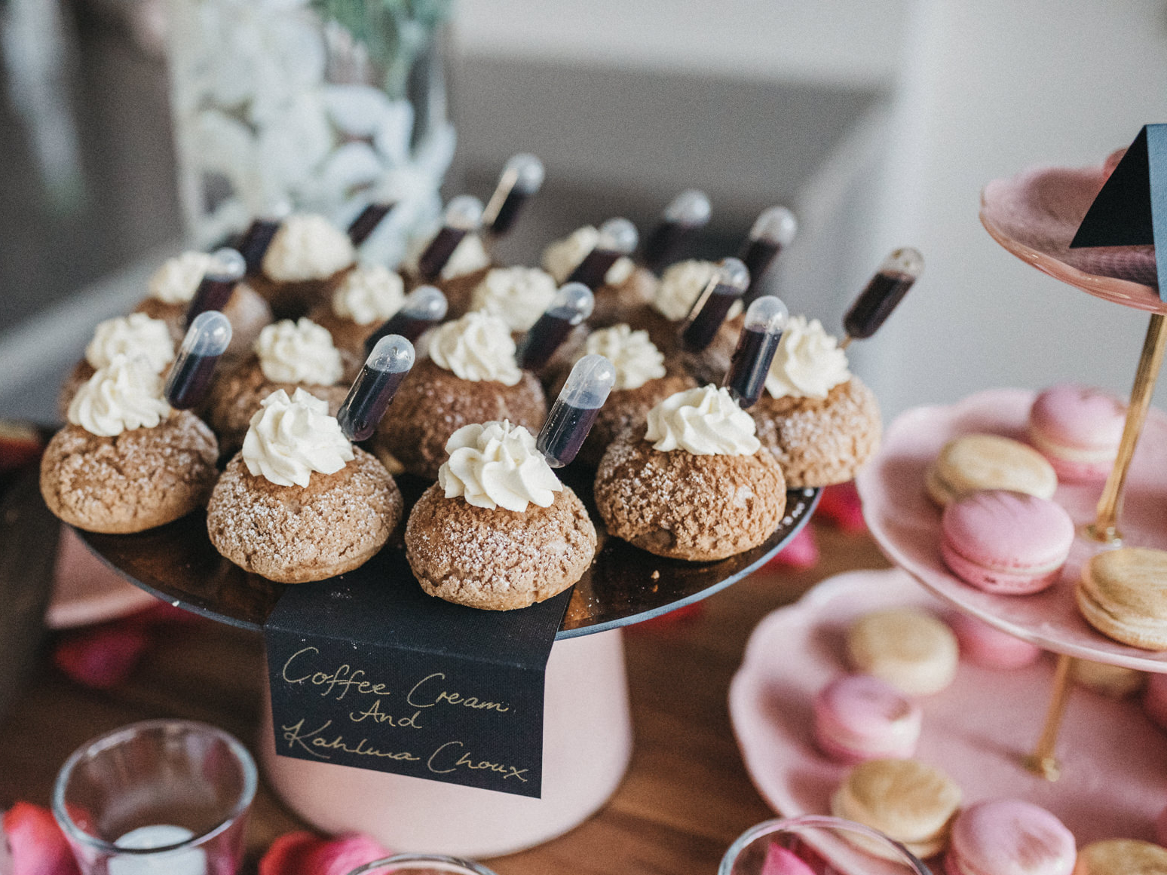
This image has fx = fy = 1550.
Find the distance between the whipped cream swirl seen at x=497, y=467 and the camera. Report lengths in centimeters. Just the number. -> 48.6
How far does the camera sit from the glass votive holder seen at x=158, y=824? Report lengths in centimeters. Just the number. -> 55.9
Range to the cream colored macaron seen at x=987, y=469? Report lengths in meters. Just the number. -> 0.565
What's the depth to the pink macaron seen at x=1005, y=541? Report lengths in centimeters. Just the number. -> 51.8
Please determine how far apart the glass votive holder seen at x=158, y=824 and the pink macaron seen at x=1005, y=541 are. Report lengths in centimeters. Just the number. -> 31.1
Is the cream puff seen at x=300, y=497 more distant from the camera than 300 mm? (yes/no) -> Yes
